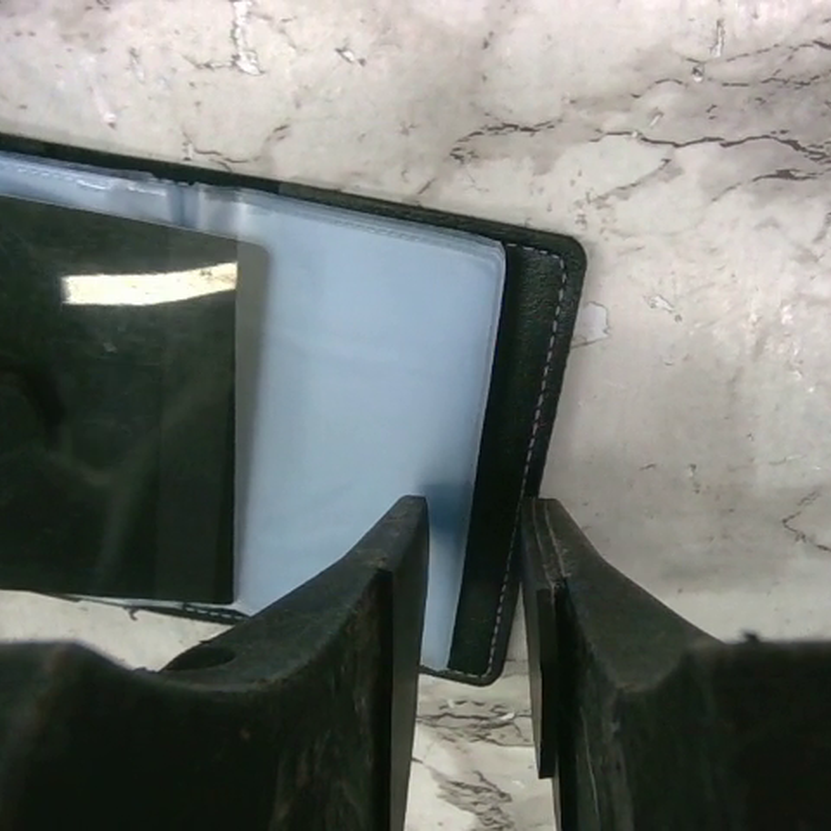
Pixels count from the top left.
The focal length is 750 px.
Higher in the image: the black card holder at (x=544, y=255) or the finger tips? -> the black card holder at (x=544, y=255)
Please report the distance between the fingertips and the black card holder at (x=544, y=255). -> approximately 2.0 inches
